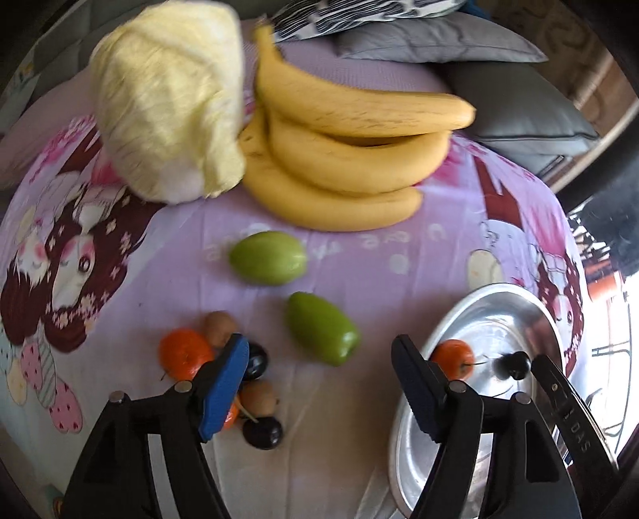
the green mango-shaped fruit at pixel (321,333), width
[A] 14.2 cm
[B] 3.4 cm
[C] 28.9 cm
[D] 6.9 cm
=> [B]
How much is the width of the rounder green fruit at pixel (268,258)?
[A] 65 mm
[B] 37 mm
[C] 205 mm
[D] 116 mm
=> [B]
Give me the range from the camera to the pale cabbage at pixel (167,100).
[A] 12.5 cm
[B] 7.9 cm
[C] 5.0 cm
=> [B]
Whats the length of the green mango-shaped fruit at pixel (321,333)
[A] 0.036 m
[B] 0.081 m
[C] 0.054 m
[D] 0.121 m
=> [C]
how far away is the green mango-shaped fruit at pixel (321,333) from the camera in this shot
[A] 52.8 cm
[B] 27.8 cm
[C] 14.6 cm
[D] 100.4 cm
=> [C]
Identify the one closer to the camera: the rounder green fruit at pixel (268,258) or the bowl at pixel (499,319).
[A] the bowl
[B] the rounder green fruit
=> [B]
